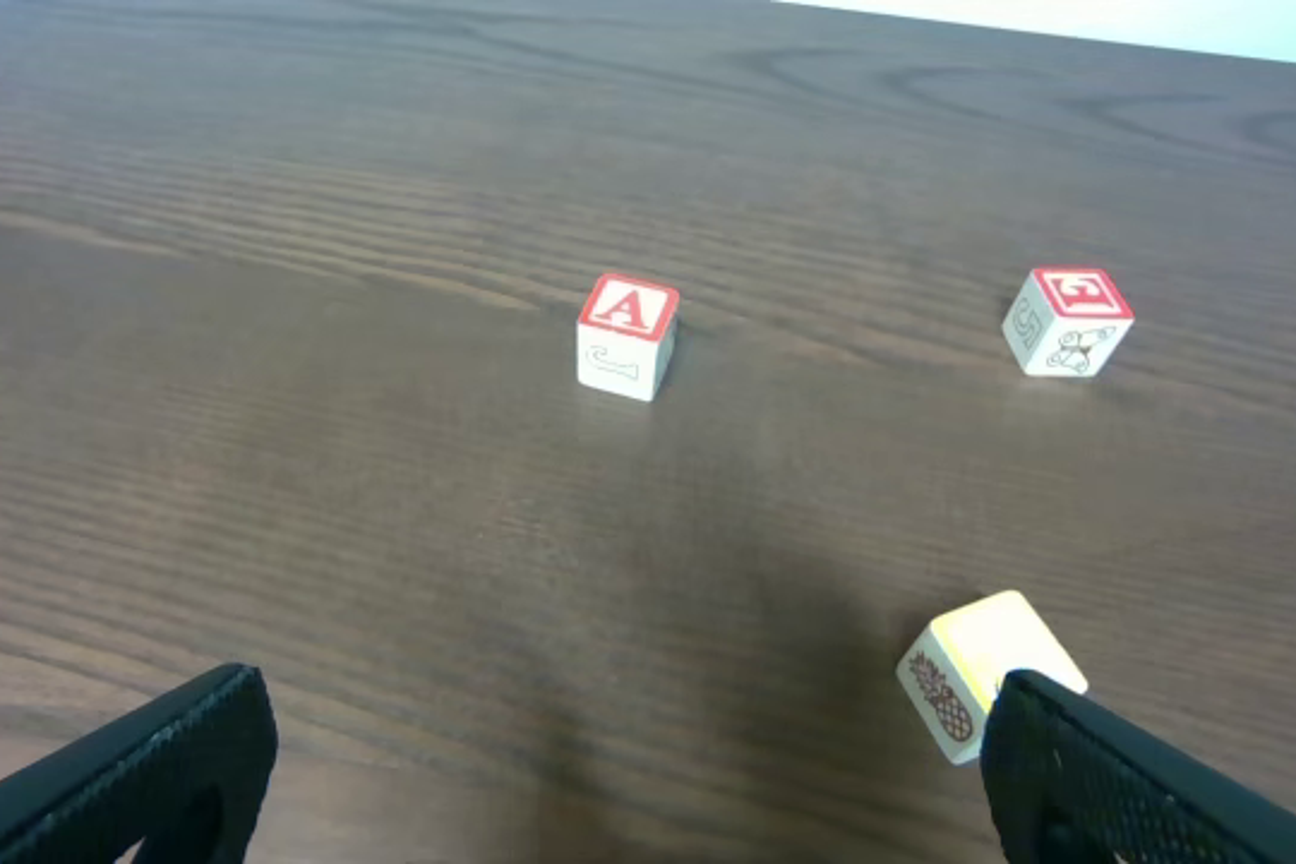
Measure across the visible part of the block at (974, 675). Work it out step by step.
Actual size ≈ 4.1 cm
Endpoints: (917, 711), (1048, 631)
Size in pixels = √((1048 - 917)² + (711 - 631)²) = 153 px
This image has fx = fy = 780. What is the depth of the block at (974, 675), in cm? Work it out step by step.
Distance = focal length · actual size / size in pixels = 780 · 4.1 / 153 = 20.9 cm
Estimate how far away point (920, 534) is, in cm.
25.7
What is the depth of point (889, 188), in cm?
38.7
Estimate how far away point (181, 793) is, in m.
0.077
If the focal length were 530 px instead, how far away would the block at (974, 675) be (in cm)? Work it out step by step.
Distance = focal length · actual size / size in pixels = 530 · 4.1 / 153 = 14.2 cm
